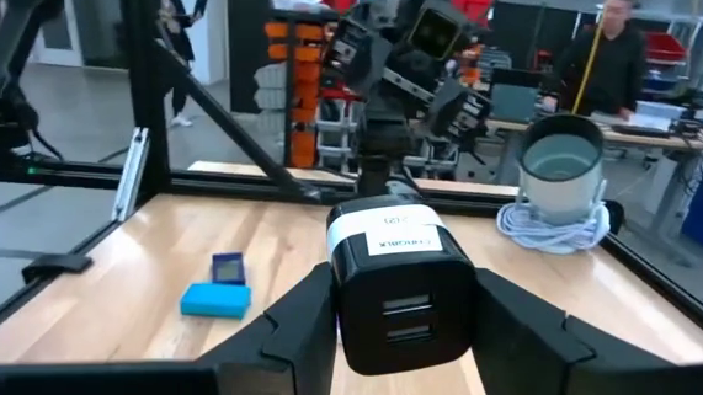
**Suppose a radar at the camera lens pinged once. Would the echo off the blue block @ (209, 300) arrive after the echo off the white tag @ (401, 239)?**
Yes.

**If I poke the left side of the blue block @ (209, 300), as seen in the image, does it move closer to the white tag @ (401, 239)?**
Yes.

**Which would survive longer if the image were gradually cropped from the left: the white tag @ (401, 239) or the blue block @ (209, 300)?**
The white tag.

